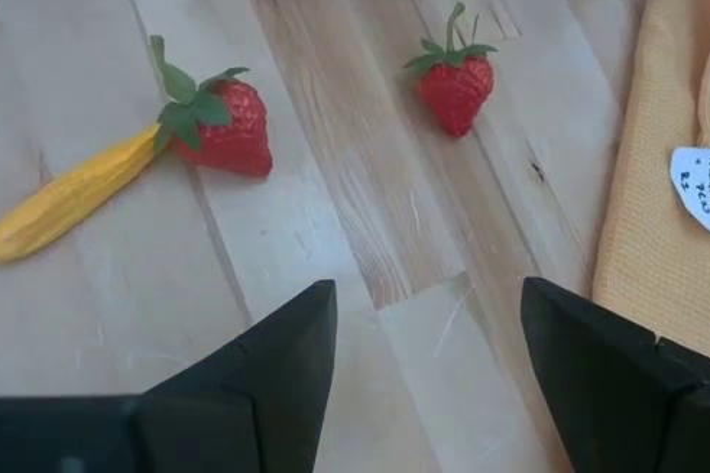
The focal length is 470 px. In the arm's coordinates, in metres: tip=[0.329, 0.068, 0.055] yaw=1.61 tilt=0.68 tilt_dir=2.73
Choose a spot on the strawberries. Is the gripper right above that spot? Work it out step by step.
Strawberries: pixel (230, 123)
Spot straight below the gripper: (349, 309)
Error right in the image ~ -0.049 m
Error up in the image ~ 0.056 m
Image right, in the arm's axes = (cos(yaw), sin(yaw)) = (cos(1.61), sin(1.61)) = (-0.039, 0.999)
Image up, in the arm's axes = (-sin(yaw), cos(yaw)) = (-0.999, -0.039)
Move = error right * image right + error up * image up = -0.049 * (-0.039, 0.999) + 0.056 * (-0.999, -0.039) = (-0.054, -0.051) m
New position = tip + move = (0.329, 0.068) + (-0.054, -0.051) = (0.275, 0.017) m
Length of the move = sqrt((-0.054)**2 + (-0.051)**2) = 0.074 m
Lined up (within 0.02 m)? 0.074 >= 0.02, so no
